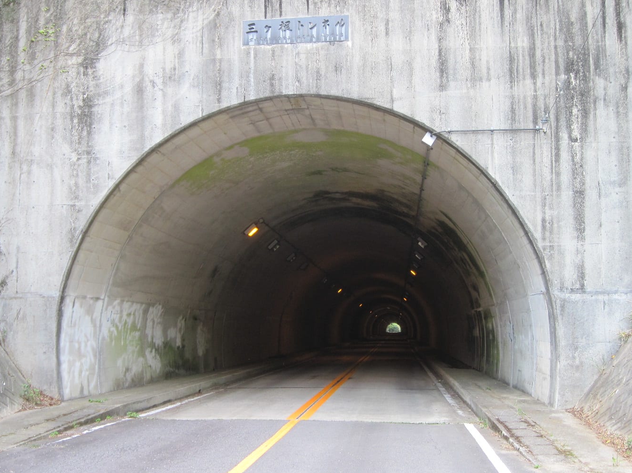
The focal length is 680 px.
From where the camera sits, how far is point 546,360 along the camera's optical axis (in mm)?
10348

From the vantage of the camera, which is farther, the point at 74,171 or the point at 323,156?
the point at 323,156

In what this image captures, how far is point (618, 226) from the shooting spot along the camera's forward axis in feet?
32.3

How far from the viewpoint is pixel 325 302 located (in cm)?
3519

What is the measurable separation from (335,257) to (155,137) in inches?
627

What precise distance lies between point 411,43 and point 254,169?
4550 mm

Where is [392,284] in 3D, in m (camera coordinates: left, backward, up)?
(-3.99, -35.47, -2.49)

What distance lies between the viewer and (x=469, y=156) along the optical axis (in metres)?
10.2

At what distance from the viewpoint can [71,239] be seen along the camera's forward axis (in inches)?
433

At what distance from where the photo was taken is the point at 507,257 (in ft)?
38.3

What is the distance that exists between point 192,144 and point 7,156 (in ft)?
10.3

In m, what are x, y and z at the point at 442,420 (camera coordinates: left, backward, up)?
(-1.86, -10.06, -2.70)

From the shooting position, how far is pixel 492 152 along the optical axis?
1015cm

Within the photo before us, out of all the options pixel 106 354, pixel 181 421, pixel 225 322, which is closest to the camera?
pixel 181 421

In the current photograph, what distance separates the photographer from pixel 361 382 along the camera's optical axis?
16.7 metres

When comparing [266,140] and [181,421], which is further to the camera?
[266,140]

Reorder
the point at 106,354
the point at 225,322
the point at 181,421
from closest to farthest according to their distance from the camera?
the point at 181,421
the point at 106,354
the point at 225,322

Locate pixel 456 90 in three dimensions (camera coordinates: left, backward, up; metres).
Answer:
(-2.13, -10.36, 2.22)

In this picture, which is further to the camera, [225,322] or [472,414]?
[225,322]

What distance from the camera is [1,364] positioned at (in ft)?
33.9

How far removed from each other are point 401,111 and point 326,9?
208 centimetres

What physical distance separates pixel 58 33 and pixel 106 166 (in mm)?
2523

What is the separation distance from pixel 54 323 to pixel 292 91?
17.4 feet
